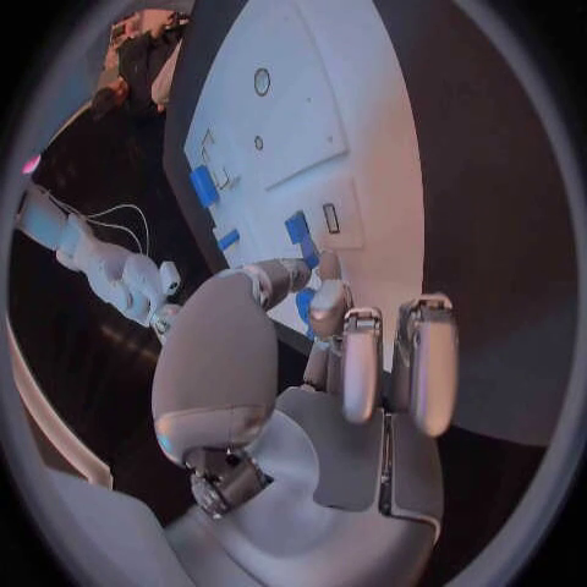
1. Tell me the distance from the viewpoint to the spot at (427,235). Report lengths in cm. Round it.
10 cm
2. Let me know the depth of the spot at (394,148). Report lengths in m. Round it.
0.09 m
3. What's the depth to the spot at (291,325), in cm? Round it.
37 cm
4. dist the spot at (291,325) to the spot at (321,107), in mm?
321 mm
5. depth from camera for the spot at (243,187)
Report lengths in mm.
207 mm
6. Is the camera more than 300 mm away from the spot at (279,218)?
Nope
